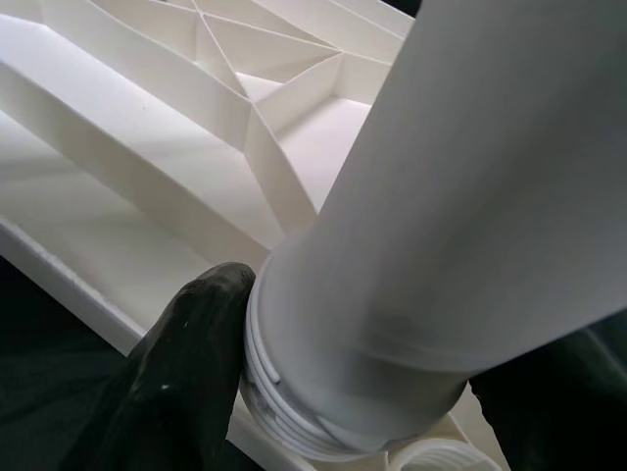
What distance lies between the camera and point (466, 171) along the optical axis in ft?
0.163

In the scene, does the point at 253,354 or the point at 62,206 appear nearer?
the point at 253,354

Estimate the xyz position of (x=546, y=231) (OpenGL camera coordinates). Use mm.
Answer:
(29, 0, -50)

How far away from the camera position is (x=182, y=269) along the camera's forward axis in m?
0.155

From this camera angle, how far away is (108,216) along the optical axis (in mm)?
161

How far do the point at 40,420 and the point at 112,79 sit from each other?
17.8cm

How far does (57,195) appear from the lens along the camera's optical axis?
6.33 inches

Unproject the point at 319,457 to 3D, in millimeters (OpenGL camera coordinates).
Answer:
(1, -40, -70)

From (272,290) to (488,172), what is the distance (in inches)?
1.55

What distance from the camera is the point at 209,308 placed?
0.065 meters

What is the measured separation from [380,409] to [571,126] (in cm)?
4.8

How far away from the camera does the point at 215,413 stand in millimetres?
61

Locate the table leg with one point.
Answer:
(393, 324)

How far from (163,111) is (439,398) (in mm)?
208

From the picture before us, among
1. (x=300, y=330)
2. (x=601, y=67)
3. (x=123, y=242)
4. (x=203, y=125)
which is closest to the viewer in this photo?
(x=601, y=67)

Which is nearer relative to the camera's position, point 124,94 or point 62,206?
point 62,206

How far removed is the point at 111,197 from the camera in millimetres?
169

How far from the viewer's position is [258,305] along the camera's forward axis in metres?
0.071
